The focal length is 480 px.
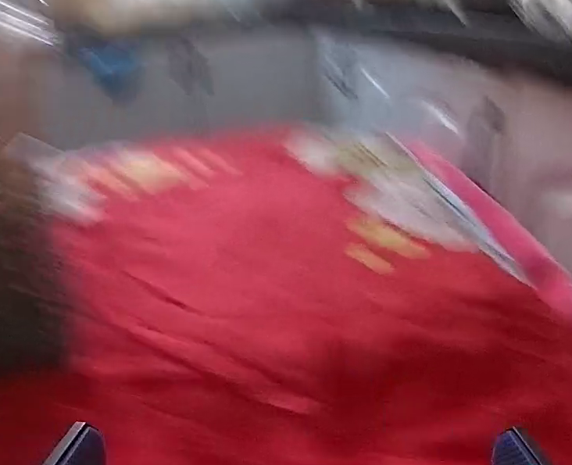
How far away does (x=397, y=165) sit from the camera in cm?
51.3

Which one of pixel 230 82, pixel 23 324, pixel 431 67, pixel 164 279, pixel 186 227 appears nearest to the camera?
pixel 23 324

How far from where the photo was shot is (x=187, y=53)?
5.014 ft

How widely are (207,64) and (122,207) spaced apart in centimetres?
123.9

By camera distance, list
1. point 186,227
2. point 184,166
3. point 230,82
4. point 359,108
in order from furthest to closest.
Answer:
point 230,82, point 359,108, point 184,166, point 186,227

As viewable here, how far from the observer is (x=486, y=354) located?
0.725 ft

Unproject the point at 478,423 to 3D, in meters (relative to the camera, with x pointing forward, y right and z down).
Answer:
(0.194, 0.088, 0.085)

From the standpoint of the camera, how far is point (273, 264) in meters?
0.328

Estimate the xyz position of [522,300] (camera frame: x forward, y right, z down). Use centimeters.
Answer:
(24.9, 13.5, 3.6)

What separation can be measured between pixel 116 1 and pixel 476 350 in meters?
2.185

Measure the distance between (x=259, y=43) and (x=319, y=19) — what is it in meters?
0.255

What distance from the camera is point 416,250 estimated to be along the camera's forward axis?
13.17 inches

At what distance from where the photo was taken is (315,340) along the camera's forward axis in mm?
239

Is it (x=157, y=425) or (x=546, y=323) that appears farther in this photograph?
(x=546, y=323)

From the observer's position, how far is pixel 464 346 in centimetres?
22.5

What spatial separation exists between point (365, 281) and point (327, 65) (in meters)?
1.227

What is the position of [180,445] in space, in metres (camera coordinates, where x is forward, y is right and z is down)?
(0.193, -0.048, 0.092)

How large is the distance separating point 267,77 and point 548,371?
1522 mm

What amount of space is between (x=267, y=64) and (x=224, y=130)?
10.83 inches

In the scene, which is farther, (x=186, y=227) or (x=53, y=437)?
(x=186, y=227)

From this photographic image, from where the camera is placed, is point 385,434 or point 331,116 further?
point 331,116

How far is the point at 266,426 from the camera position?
198 millimetres

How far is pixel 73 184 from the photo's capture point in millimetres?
498
